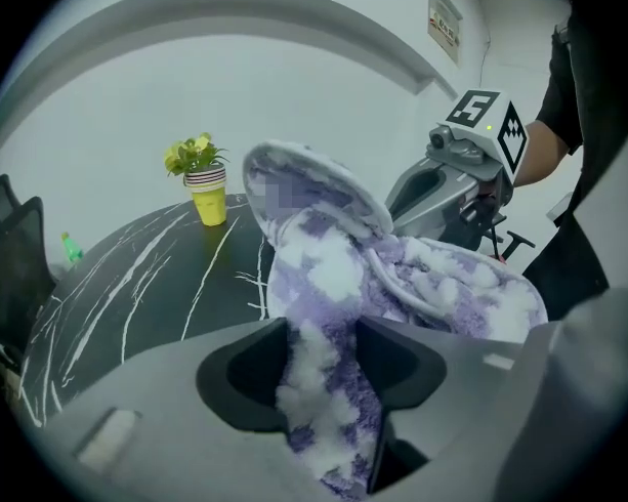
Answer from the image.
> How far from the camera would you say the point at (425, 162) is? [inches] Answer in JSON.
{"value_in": 5.8}
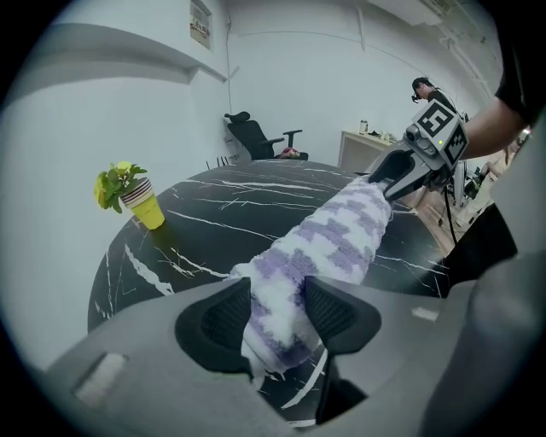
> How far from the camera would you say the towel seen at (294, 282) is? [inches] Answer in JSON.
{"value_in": 3.9}
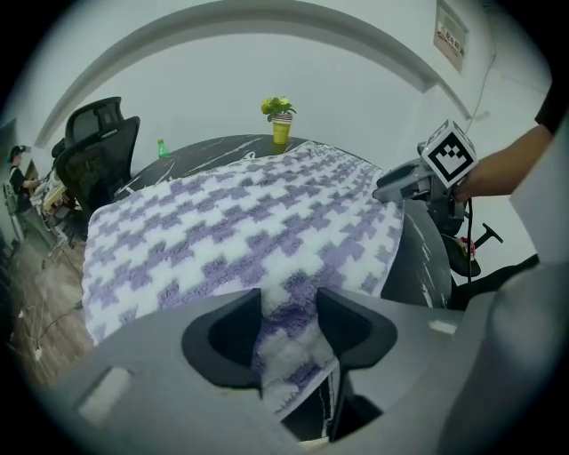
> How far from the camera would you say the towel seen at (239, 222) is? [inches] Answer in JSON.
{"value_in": 6.0}
